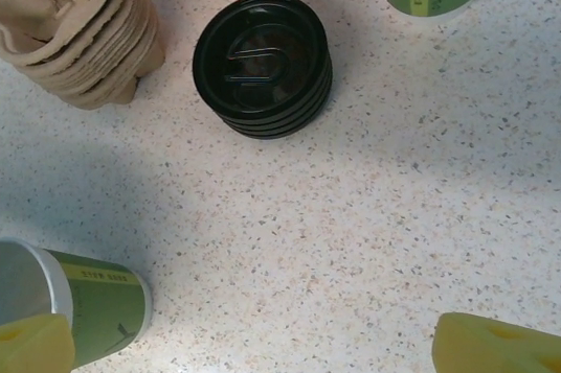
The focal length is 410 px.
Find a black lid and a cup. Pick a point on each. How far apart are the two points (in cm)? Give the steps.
Black lid: at (261, 60), depth ≈ 28.0 cm
Cup: at (103, 298), depth ≈ 25.5 cm
Difference across the image ≈ 18.5 cm
Depth difference = 28.0 − 25.5 = 2.5 cm
Total distance = √(difference across the image² + depth difference²) = √(18.5² + 2.5²) = 18.7 cm
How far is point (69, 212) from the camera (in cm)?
36.7
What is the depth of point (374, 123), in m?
0.281
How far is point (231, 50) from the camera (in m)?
0.288
